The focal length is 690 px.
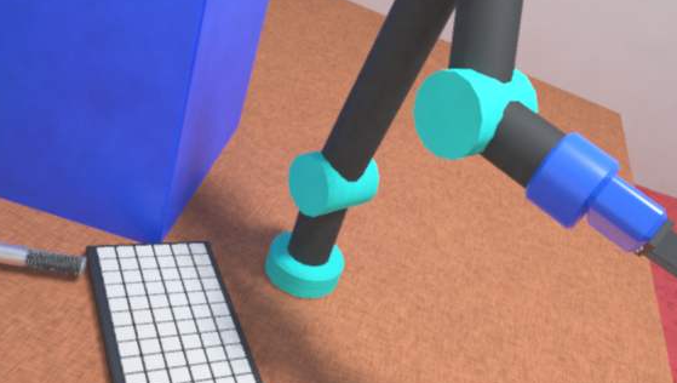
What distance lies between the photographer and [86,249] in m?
0.747

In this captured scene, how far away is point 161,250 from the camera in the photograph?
30.30 inches

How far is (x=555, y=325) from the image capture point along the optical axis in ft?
2.895

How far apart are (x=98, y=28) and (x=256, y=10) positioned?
0.867 feet

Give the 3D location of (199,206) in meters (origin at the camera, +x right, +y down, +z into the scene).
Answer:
(-0.172, 0.019, 0.878)

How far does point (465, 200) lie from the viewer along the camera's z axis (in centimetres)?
108.1

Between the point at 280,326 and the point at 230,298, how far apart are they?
0.199 ft

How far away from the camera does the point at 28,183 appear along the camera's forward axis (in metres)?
0.777

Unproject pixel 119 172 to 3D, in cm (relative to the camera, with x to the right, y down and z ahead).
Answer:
(-22.9, -1.9, 75.0)

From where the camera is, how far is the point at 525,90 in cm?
52.2

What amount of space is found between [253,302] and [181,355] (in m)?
0.125

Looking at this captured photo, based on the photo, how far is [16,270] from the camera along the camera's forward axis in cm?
71.4

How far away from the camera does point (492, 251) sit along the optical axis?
0.983 metres

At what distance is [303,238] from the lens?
77.0cm

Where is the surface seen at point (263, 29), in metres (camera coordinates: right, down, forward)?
(-0.147, -0.321, 1.398)
